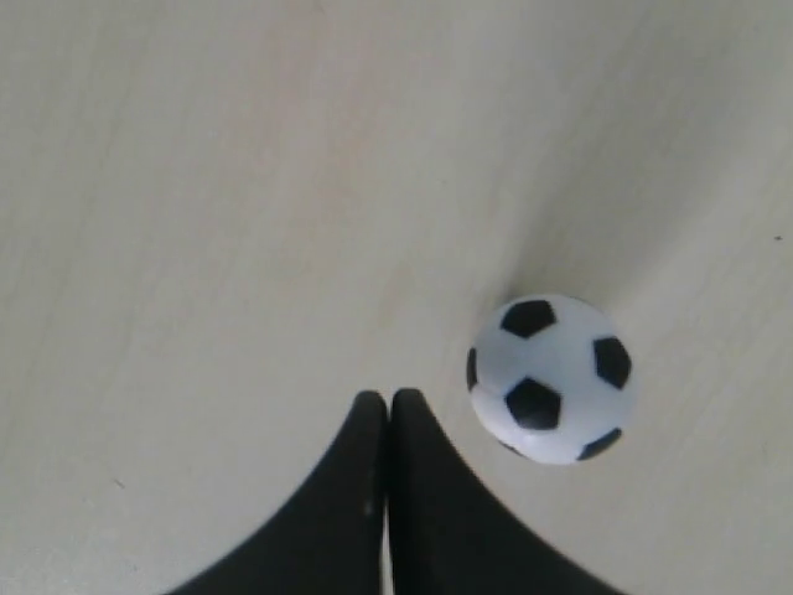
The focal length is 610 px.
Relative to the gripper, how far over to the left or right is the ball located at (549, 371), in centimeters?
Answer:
right: 2.9 cm
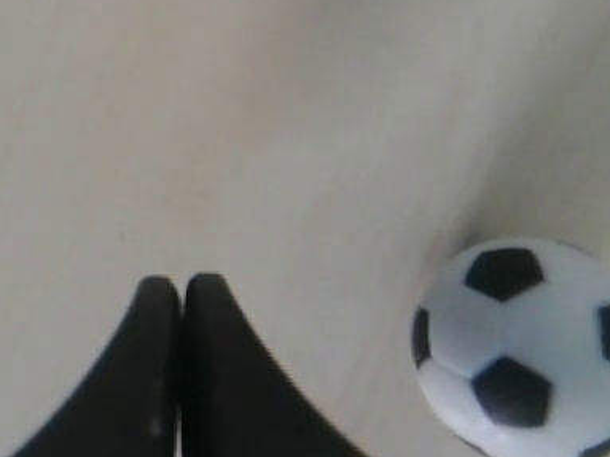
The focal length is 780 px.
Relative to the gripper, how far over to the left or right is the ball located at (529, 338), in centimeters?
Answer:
right: 4.7 cm
